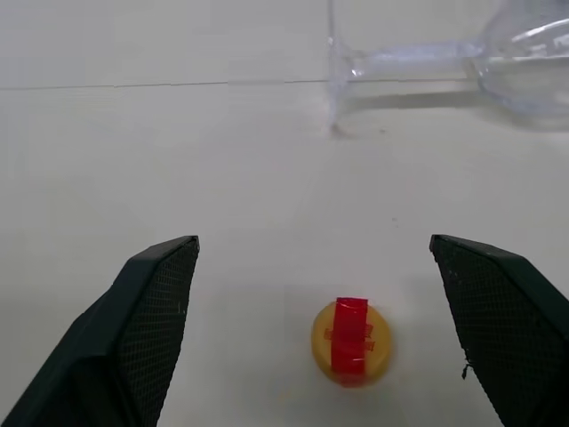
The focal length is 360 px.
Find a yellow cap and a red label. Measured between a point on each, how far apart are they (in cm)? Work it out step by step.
Yellow cap: pixel (378, 335), depth ≈ 13.3 cm
Red label: pixel (350, 329), depth ≈ 13.0 cm
Gap in the image plane ≈ 1.1 cm
Depth gap = 13.3 - 13.0 = 0.3 cm
Straight-line distance = √(gap in the image plane² + depth gap²) = √(1.1² + 0.3²) = 1.1 cm
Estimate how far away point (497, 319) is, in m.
0.073
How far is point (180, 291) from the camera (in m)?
0.085
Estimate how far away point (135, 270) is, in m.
0.072
